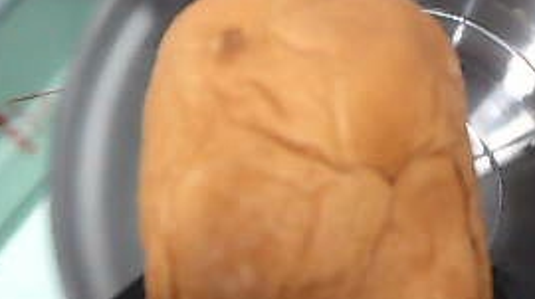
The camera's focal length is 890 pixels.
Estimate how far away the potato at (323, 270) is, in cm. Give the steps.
Physical size ≈ 4.3 cm
Edges: (146, 281), (490, 261)
Size in pixels = √((490 − 146)² + (281 − 261)²) = 345 px
Depth = focal length × physical size / size in pixels = 890 × 4.3 / 345 = 11.1 cm
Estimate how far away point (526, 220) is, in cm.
23.5
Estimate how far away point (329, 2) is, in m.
0.120
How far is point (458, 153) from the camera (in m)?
0.116
